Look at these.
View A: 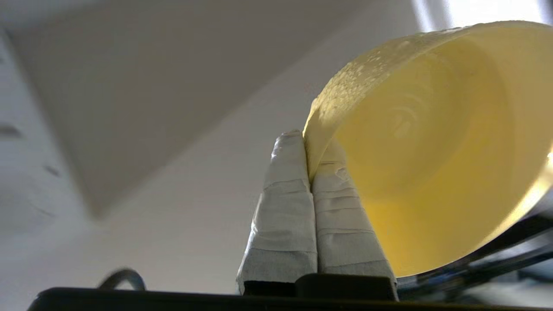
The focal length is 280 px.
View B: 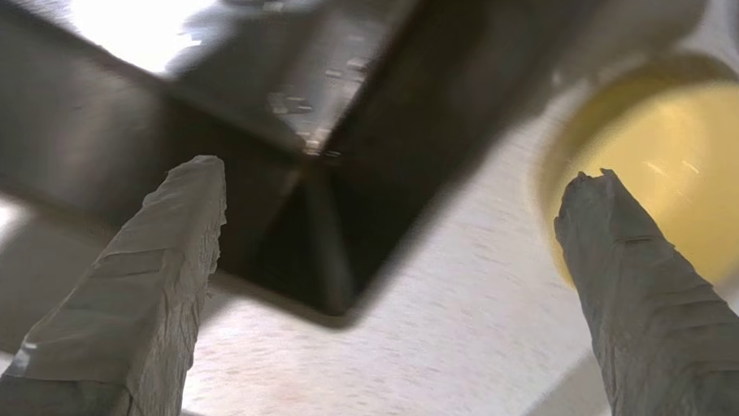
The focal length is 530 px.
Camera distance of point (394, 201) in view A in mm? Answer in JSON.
{"result_mm": 200}
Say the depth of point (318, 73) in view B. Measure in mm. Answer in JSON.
{"result_mm": 455}
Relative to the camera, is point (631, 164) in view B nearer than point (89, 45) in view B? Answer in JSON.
{"result": true}
